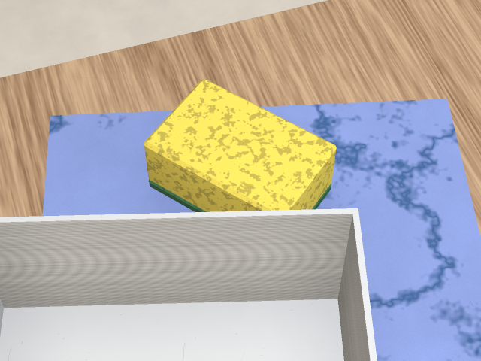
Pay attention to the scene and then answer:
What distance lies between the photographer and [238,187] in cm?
49.9

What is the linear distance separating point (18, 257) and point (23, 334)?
0.053 metres

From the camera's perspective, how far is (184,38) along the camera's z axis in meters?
0.620

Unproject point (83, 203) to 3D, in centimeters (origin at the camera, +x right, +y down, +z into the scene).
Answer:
(-9.0, 1.3, 54.2)

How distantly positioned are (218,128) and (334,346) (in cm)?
13.3

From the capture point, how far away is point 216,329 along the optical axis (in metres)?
0.493

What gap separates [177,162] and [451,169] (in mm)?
164

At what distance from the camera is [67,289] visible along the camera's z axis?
0.486 metres

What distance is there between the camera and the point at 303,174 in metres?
0.504

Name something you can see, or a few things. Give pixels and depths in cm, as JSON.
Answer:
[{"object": "sponge", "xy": [236, 156], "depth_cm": 51.0}]

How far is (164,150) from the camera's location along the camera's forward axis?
0.513 metres

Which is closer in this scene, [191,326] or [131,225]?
[131,225]

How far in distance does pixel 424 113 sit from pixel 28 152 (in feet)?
0.788

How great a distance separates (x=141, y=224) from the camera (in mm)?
439

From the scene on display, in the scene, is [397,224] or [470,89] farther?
[470,89]

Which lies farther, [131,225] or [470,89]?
[470,89]

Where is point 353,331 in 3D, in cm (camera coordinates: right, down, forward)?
(5.3, 7.0, 44.3)

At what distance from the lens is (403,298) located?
506mm
